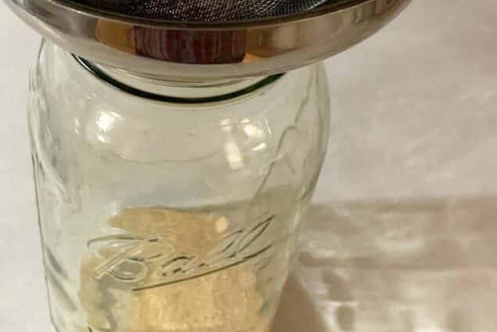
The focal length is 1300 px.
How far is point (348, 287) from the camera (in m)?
0.47
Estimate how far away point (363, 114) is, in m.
0.53
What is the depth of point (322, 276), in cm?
47.1
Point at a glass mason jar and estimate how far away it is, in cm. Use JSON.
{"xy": [170, 210], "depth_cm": 44.9}
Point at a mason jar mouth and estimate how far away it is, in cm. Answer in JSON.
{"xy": [176, 87], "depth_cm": 39.3}
